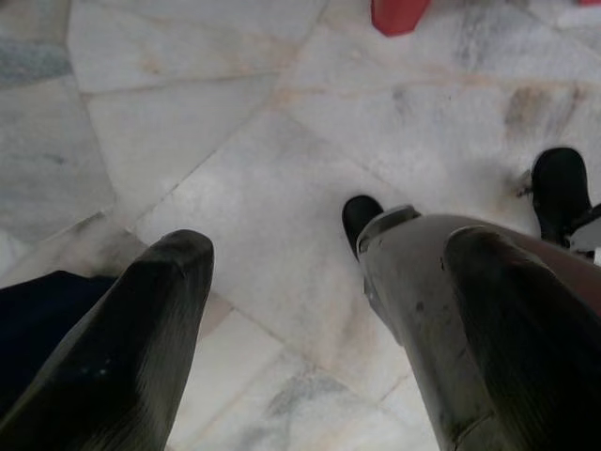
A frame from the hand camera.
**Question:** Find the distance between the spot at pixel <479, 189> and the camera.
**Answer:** 59.3 cm

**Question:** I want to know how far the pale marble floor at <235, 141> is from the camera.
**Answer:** 61.0 cm

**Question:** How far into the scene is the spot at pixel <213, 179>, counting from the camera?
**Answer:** 61.9 cm

